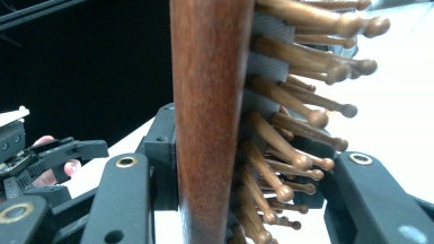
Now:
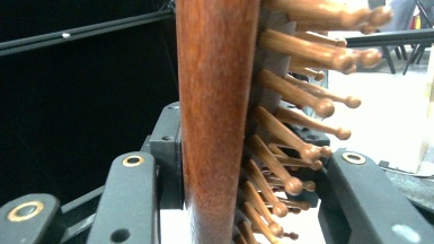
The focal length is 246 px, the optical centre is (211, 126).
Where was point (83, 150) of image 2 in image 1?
[121, 105]
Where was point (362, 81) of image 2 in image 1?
[394, 17]
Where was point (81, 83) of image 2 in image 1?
[110, 39]
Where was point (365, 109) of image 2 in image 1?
[398, 43]
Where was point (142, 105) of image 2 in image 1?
[168, 58]
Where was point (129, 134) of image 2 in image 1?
[159, 88]
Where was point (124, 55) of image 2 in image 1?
[145, 9]
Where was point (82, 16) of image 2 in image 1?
out of view
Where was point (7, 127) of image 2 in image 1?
[54, 86]
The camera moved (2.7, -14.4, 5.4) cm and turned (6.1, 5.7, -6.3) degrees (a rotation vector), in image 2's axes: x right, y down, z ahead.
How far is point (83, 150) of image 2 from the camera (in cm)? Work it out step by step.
Same point in image 1: (121, 105)
Lens distortion: small
Corrected for the turn = (121, 105) rotated by (-6.1, -5.7, 6.3) degrees = (94, 119)
Shift in y = 119 − 150 = -31 px
Pixels from centre = 119 − 126 = -7 px
Depth = (focal length × move down − pixels from centre × move ahead) ÷ shift = (246 × (-14.4) − (-7) × 5.4) ÷ (-31) = (-3542.4 − (-37.8)) ÷ (-31) = -3504.6 ÷ (-31) = 113.1 cm
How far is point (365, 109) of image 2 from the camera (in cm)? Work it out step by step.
Same point in image 1: (398, 43)
Lens distortion: small
Corrected for the turn = (398, 43) rotated by (-6.1, -5.7, 6.3) degrees = (364, 93)
Shift in y = 93 − 109 = -16 px
Pixels from centre = 93 − 126 = -33 px
Depth = (focal length × move down − pixels from centre × move ahead) ÷ shift = (246 × (-14.4) − (-33) × 5.4) ÷ (-16) = (-3542.4 − (-178.2)) ÷ (-16) = -3364.2 ÷ (-16) = 210.3 cm
